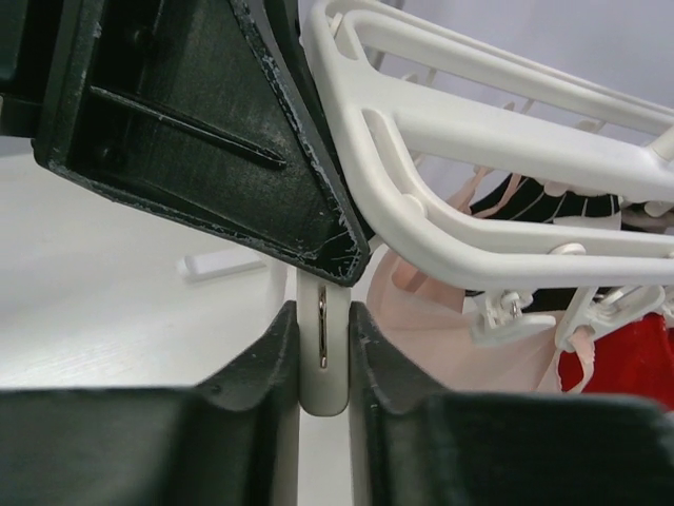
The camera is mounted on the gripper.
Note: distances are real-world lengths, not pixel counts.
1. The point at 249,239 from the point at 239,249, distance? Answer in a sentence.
Going straight from the point at 249,239 to the point at 239,249 covers 49.5 centimeters.
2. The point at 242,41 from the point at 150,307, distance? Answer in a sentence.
Going straight from the point at 242,41 to the point at 150,307 covers 49.2 centimeters.
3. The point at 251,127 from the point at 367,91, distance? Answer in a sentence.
Going straight from the point at 251,127 to the point at 367,91 covers 4.7 centimeters.
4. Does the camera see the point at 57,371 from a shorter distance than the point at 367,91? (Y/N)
N
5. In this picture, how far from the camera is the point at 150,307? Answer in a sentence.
Along the camera's viewing axis, the point at 150,307 is 52.5 centimeters out.
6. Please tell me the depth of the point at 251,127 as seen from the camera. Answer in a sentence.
The point at 251,127 lies at roughly 10.2 centimeters from the camera.
